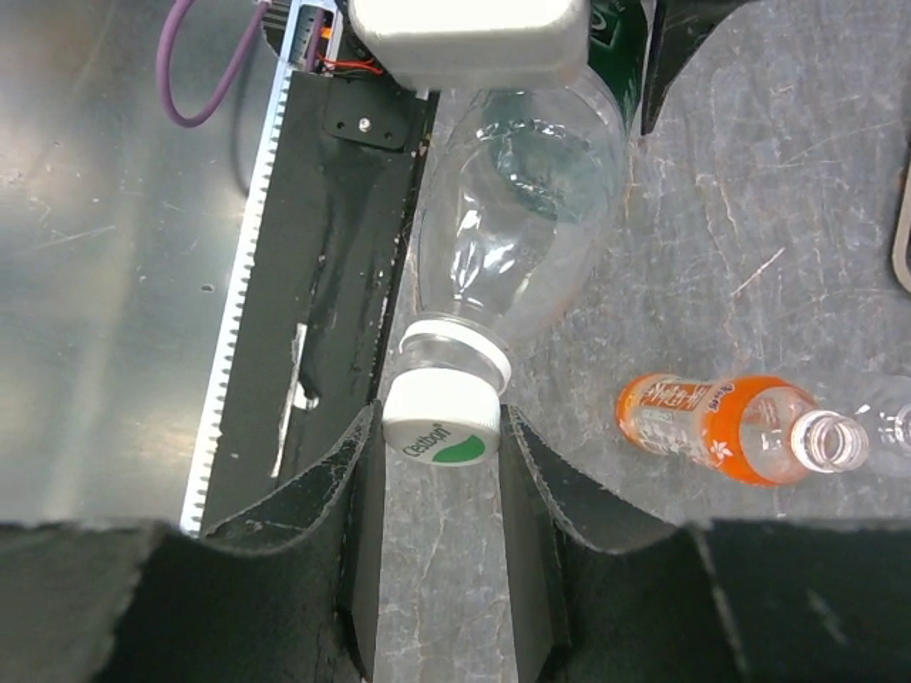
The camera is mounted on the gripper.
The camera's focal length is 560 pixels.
Query: Judging sizes from this photo as if everything were the same distance away, would you overestimate or underestimate the size of the white bottle cap at (441, 413) relative to the orange bottle at (757, 430)?
Result: Overestimate
Query: Within the frame, could more equal-width items be lined up side by side to the left of the orange bottle at (757, 430) than to its right?
Result: Yes
Query: If the orange bottle at (757, 430) and the white bottle cap at (441, 413) traded places, would the orange bottle at (757, 430) then be on the left or right of the white bottle cap at (441, 413) in the photo?
Result: Left
